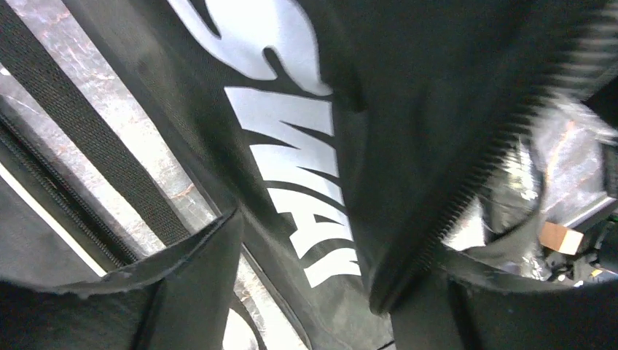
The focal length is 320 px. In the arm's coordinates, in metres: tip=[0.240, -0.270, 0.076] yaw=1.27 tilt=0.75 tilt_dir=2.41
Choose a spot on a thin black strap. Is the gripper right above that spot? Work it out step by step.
Thin black strap: at (26, 60)
Going straight down, the gripper lands at: (276, 185)
Offset right in the image ≈ -0.121 m
Offset up in the image ≈ 0.074 m
Image right, in the arm's axes = (cos(yaw), sin(yaw)) = (cos(1.27), sin(1.27)) = (0.296, 0.955)
Image up, in the arm's axes = (-sin(yaw), cos(yaw)) = (-0.955, 0.296)
Move = offset right * image right + offset up * image up = -0.121 * (0.296, 0.955) + 0.074 * (-0.955, 0.296) = (-0.106, -0.094) m
Goal = tip + move = (0.240, -0.270) + (-0.106, -0.094) = (0.134, -0.364) m
Length of the move = sqrt((-0.106)^2 + (-0.094)^2) = 0.142 m
Lined up (within 0.02 m)? 0.142 >= 0.02, so no
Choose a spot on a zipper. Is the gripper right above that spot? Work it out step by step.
Zipper: at (65, 197)
Going straight down, the gripper lands at: (276, 185)
Offset right in the image ≈ -0.117 m
Offset up in the image ≈ 0.003 m
Image right, in the arm's axes = (cos(yaw), sin(yaw)) = (cos(1.27), sin(1.27)) = (0.296, 0.955)
Image up, in the arm's axes = (-sin(yaw), cos(yaw)) = (-0.955, 0.296)
Move = offset right * image right + offset up * image up = -0.117 * (0.296, 0.955) + 0.003 * (-0.955, 0.296) = (-0.037, -0.111) m
Goal = tip + move = (0.240, -0.270) + (-0.037, -0.111) = (0.203, -0.381) m
Length of the move = sqrt((-0.037)^2 + (-0.111)^2) = 0.117 m
Lined up (within 0.02 m)? 0.117 >= 0.02, so no
